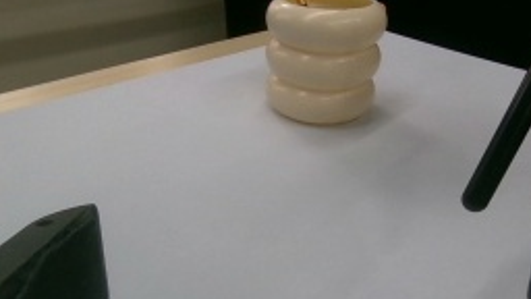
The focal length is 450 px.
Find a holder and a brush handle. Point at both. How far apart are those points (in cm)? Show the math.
Holder: pixel (324, 57), depth: about 36.7 cm
Brush handle: pixel (523, 98), depth: about 18.6 cm
Gap in the image plane: about 9.4 cm
Depth gap = 36.7 - 18.6 = 18.1 cm
Distance = sqrt(gap in the image plane^2 + depth gap^2) = sqrt(9.4^2 + 18.1^2) = 20.4 cm
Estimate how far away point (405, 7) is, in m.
1.051
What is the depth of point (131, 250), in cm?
26.6
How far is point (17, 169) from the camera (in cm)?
33.3
